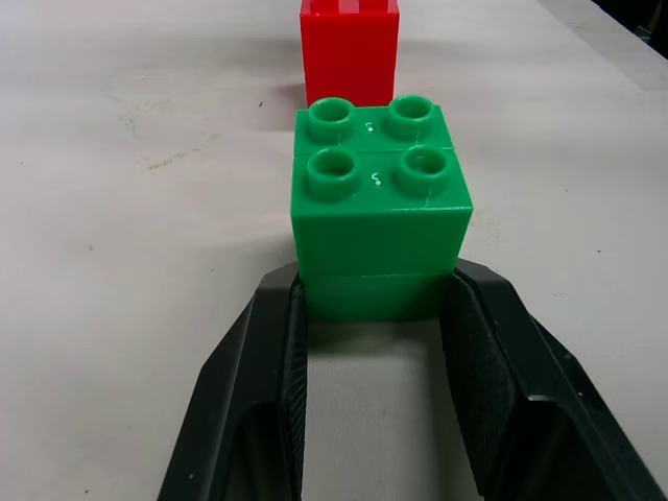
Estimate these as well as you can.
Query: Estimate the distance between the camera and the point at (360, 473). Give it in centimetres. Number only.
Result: 7.6
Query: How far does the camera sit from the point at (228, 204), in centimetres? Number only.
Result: 12.3
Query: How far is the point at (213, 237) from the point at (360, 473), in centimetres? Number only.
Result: 7.0
